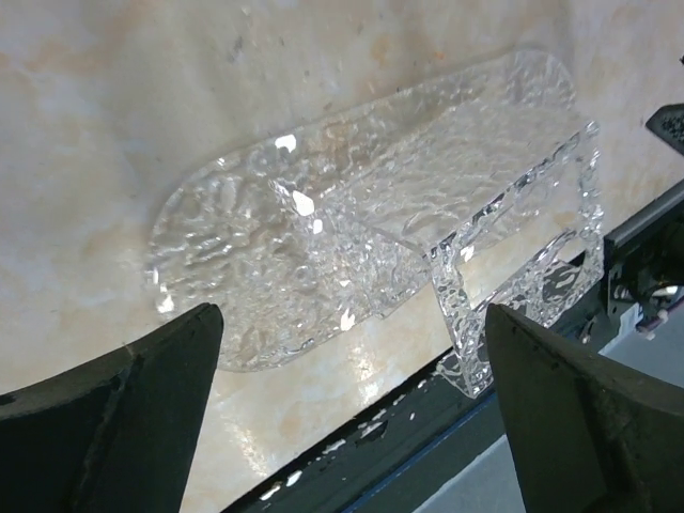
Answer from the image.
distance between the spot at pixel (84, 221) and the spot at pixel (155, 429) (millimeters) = 117
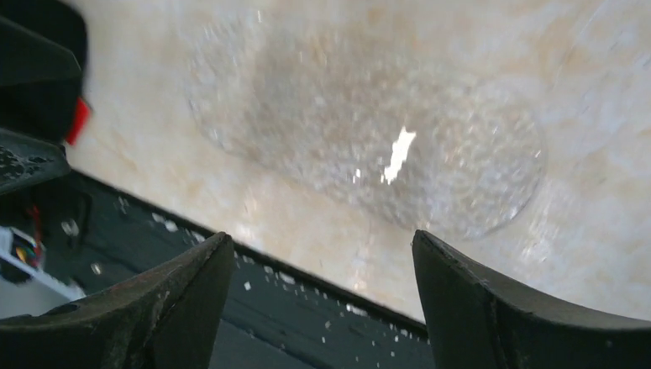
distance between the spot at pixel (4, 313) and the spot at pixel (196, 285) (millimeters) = 479
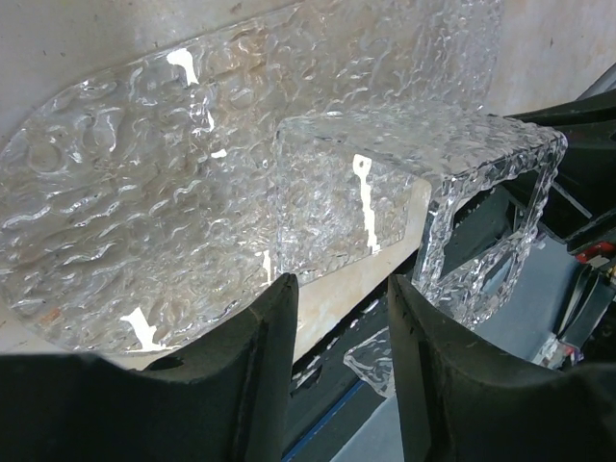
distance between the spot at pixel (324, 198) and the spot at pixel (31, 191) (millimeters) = 125
